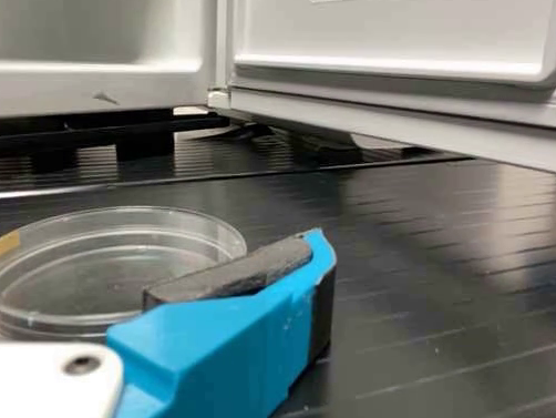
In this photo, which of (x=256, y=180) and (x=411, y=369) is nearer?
(x=411, y=369)

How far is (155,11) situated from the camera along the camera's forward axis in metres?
0.520

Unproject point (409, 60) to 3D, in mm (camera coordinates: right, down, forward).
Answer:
(81, -92, 311)

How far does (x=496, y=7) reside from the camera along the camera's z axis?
0.853ft

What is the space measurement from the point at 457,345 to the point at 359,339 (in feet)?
0.108

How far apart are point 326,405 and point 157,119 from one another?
0.374 m

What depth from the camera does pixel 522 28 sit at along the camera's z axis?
0.250m

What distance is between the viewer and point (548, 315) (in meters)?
0.200

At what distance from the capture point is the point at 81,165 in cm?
40.6

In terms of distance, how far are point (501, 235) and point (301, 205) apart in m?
0.114

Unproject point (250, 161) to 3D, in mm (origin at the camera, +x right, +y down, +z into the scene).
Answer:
(-24, -43, 444)

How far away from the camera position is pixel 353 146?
49.0 centimetres

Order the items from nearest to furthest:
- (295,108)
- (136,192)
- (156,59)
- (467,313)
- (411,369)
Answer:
(411,369) → (467,313) → (136,192) → (295,108) → (156,59)

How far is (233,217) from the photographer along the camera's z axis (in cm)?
29.5

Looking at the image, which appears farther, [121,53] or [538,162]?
[121,53]

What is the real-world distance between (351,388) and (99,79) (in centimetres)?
34.1

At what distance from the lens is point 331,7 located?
359 mm

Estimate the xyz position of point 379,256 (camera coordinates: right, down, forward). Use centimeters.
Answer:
(4.9, 2.3, 24.7)

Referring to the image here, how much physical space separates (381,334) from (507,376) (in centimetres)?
4.0

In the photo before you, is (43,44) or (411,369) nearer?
(411,369)

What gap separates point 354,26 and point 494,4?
104mm

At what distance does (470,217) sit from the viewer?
312 millimetres

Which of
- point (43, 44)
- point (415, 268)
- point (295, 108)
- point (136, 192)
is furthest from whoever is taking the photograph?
point (43, 44)
